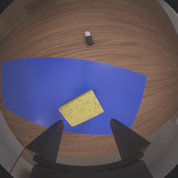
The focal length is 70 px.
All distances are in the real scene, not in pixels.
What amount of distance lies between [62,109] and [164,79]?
1.374 ft

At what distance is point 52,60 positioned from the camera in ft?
0.534

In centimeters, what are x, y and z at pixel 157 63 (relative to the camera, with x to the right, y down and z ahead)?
(27.1, -10.1, 18.1)

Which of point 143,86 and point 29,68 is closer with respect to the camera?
point 29,68

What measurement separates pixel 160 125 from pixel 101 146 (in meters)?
0.408

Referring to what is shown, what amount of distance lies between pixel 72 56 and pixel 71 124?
0.177 m

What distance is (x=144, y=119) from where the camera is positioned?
0.222 meters

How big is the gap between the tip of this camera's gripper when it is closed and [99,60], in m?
0.145

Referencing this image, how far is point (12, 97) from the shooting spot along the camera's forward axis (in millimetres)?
171

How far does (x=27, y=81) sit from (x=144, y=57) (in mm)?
389

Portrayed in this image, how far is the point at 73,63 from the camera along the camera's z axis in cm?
16.8

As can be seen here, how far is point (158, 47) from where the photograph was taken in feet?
0.551

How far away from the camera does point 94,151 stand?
0.238 meters

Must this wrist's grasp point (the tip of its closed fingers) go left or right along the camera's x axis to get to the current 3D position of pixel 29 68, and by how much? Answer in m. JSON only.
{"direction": "left", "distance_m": 0.176}

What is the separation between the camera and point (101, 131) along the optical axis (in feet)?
0.700

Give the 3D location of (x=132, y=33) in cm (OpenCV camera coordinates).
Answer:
(14.5, -18.5, 15.7)

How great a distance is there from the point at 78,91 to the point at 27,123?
262 millimetres

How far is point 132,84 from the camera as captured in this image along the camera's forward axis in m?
0.189

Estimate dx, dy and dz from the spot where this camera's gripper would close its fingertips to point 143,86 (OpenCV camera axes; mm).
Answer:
(183, -65, 83)

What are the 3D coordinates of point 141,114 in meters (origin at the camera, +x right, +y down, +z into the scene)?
(0.206, 0.101, 0.215)

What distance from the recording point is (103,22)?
5.82 inches

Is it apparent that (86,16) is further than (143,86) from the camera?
No

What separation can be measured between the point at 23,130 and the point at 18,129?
47mm
